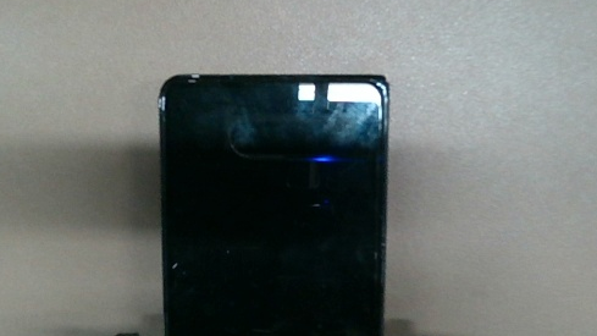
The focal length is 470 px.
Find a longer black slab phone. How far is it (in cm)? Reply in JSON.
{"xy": [272, 160], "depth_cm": 14.0}
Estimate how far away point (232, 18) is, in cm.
15.3
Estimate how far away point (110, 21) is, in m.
0.154
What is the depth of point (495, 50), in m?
0.152
